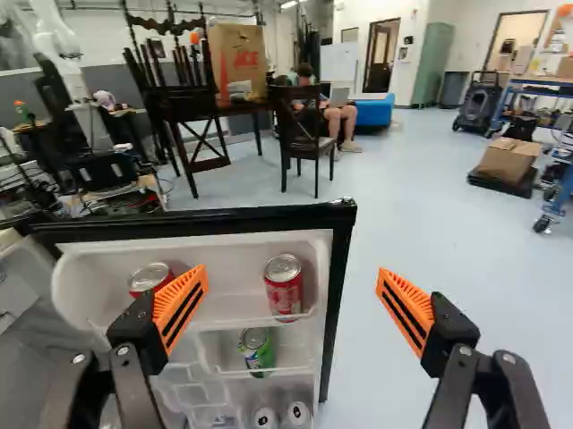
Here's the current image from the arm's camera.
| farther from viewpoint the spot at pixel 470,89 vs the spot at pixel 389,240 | the spot at pixel 470,89 |
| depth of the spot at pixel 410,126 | 432 cm |
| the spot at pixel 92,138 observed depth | 144 cm |
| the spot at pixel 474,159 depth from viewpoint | 270 cm |
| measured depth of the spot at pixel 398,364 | 86 cm |
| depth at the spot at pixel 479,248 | 139 cm |
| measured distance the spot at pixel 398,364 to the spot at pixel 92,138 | 223 cm |
